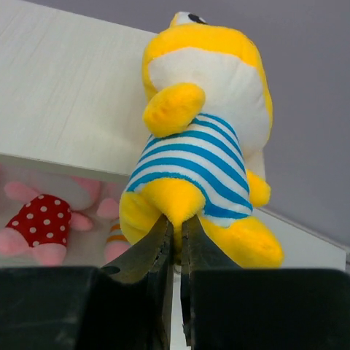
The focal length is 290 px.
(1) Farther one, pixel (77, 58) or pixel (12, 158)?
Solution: pixel (77, 58)
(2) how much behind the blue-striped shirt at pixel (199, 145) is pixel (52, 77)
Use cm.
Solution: 11.3
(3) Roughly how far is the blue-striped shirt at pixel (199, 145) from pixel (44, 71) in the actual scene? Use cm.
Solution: 19.1
